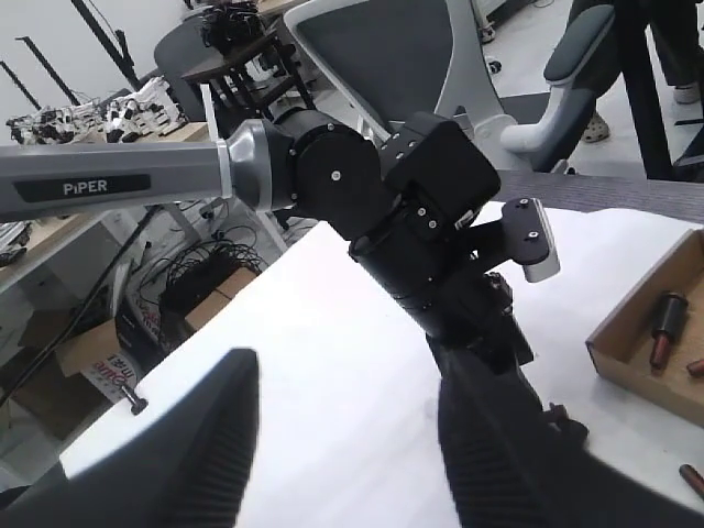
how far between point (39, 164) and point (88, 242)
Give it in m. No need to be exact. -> roughly 2.29 metres
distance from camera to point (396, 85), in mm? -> roughly 1256 millimetres
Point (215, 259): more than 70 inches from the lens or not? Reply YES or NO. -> YES
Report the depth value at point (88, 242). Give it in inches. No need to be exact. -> roughly 92 inches
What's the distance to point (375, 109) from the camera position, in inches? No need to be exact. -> roughly 55 inches
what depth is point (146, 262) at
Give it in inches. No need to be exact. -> roughly 113 inches
